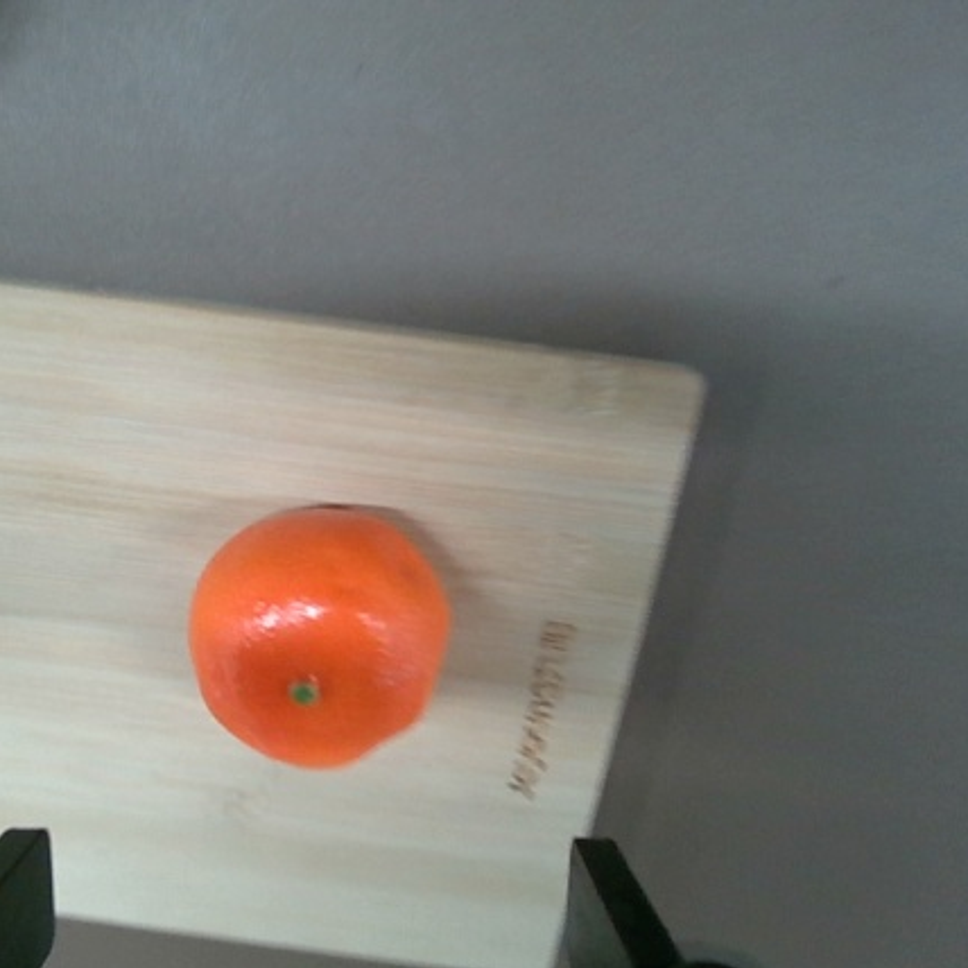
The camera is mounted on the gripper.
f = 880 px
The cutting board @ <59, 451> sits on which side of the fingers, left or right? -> left
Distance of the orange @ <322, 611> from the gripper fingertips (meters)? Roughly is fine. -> 0.08
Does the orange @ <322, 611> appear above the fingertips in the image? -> yes
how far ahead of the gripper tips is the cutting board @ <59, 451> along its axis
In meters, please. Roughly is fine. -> 0.12
